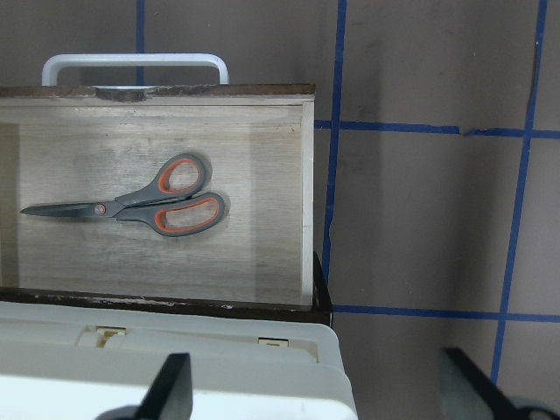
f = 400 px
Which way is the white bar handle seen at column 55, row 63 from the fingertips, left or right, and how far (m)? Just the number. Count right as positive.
-0.252

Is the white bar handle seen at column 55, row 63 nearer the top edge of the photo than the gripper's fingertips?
yep

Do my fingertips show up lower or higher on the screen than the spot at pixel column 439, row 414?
higher

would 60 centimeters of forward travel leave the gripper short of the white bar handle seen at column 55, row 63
nope

